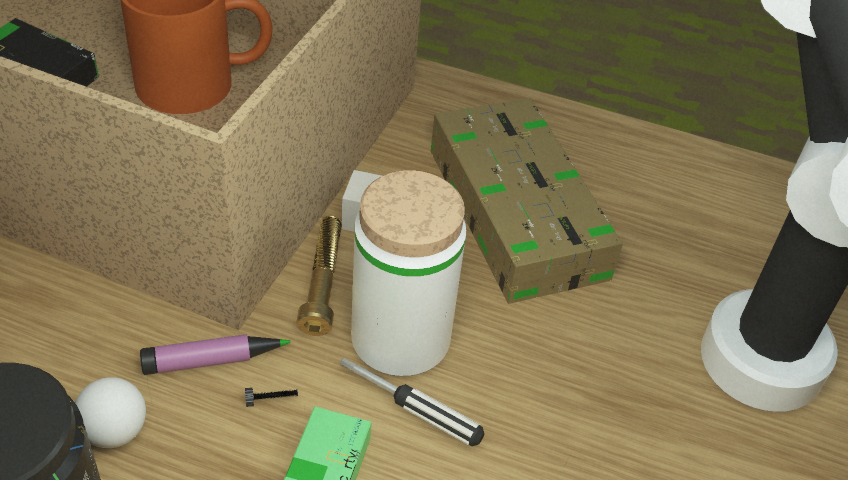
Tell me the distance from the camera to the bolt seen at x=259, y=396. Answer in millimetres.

670 mm.

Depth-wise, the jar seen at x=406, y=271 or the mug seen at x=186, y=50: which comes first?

The jar.

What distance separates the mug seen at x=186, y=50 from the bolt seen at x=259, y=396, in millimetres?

299 mm.

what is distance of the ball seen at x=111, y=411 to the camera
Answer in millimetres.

617 mm.

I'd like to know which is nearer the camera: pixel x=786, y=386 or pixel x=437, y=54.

Pixel x=786, y=386.

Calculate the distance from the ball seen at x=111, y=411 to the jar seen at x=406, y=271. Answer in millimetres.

194 mm.

